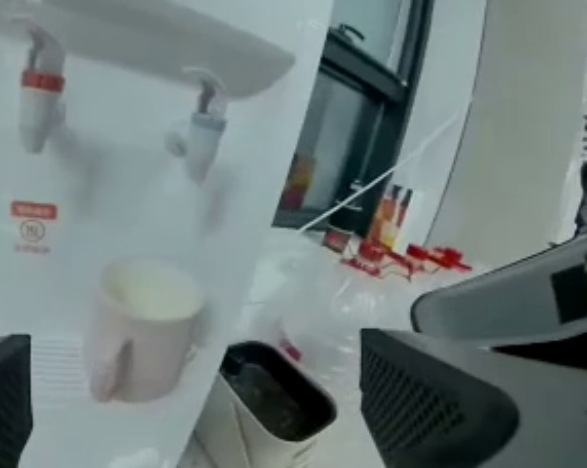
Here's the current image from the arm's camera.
Find the red tap and give the pixel.
Answer: column 40, row 99
Estimate how far from the lens the dark bin is. Answer in mm. No need to be exact.
Answer: 649 millimeters
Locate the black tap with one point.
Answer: No black tap in view, so I can't say.
